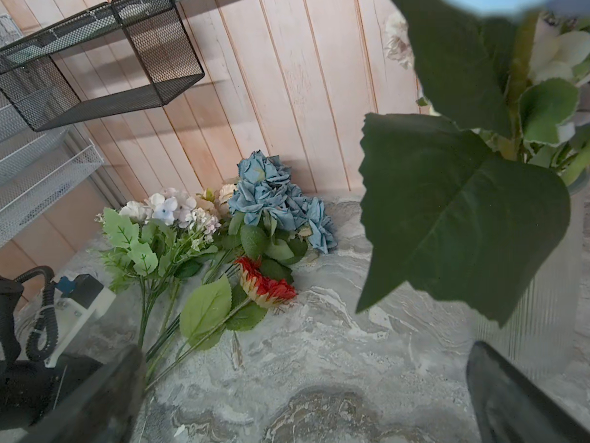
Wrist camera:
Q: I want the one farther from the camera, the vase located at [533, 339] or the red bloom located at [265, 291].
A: The red bloom
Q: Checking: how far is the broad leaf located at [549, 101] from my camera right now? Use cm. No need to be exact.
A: 15 cm
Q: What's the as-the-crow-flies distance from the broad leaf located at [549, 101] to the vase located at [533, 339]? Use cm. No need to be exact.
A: 23 cm
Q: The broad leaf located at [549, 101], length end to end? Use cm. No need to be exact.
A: 3 cm
